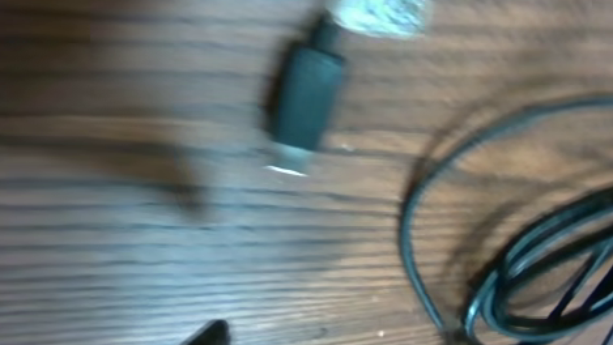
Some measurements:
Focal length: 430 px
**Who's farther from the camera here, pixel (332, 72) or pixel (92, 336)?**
pixel (92, 336)

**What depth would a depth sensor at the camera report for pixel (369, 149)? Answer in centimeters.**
~10.9 cm

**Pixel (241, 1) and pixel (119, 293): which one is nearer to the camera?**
pixel (241, 1)

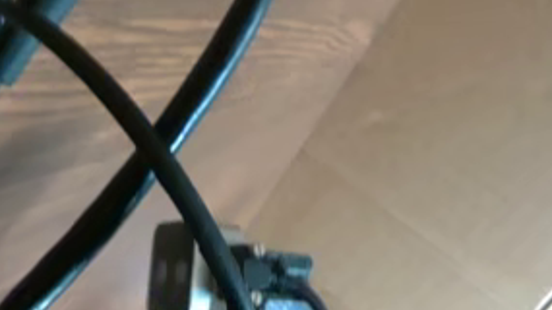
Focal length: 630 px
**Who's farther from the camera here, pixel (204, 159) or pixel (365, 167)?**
pixel (365, 167)

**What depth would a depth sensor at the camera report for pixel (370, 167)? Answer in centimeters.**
~95.1 cm

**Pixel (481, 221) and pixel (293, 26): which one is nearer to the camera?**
pixel (293, 26)

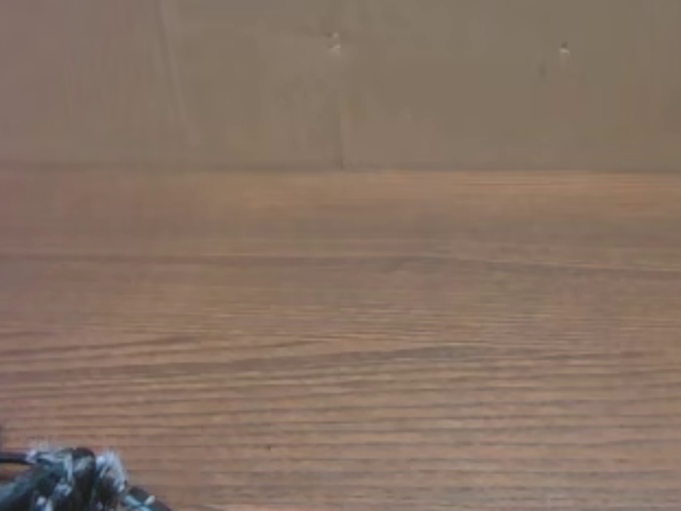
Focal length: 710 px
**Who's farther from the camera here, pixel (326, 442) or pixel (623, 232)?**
pixel (623, 232)

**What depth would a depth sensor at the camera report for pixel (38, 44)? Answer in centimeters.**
~66.0 cm

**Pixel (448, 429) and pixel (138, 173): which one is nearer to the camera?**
pixel (448, 429)

